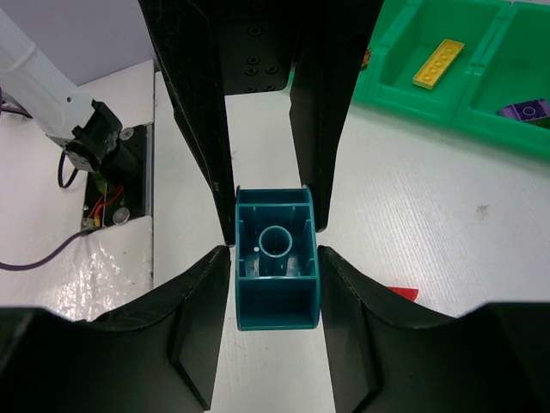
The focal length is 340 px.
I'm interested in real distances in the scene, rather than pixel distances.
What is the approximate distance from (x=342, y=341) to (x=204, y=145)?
82 millimetres

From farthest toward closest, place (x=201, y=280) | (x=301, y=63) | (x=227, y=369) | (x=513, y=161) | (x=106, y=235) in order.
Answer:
(x=106, y=235) → (x=513, y=161) → (x=227, y=369) → (x=301, y=63) → (x=201, y=280)

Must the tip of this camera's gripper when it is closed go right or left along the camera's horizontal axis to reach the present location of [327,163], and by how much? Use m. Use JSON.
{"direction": "right", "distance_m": 0.023}

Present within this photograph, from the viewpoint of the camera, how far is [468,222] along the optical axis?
401 mm

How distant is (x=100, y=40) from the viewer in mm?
674

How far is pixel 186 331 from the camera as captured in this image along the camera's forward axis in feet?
0.271

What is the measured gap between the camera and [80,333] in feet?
0.140

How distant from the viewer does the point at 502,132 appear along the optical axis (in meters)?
0.405

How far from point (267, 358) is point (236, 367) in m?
0.039

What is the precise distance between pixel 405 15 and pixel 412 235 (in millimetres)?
317

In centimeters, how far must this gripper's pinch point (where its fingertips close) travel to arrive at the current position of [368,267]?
28.8

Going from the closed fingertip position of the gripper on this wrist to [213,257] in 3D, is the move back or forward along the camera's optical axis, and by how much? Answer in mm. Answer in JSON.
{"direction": "back", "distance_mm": 24}

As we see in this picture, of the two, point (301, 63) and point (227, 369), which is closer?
point (301, 63)

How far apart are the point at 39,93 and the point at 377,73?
0.428 m

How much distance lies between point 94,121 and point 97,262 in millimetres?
210

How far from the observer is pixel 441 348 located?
4.3cm

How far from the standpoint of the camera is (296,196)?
0.150 meters

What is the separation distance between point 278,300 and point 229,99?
53.2 cm

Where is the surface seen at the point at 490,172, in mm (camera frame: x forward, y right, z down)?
(423, 275, -41)

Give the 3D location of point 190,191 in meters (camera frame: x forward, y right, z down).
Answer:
(0.533, -0.128, -0.021)

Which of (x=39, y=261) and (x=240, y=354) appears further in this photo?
(x=39, y=261)

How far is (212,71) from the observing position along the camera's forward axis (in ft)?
0.376

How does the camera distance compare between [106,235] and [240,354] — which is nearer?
[240,354]

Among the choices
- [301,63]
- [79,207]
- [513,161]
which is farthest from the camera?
[79,207]

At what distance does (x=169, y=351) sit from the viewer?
0.234ft

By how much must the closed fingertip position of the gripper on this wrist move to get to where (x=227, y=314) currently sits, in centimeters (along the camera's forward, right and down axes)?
(27.6, -5.6, 11.7)

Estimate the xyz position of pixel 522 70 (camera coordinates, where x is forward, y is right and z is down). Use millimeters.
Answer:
(476, 356, -192)
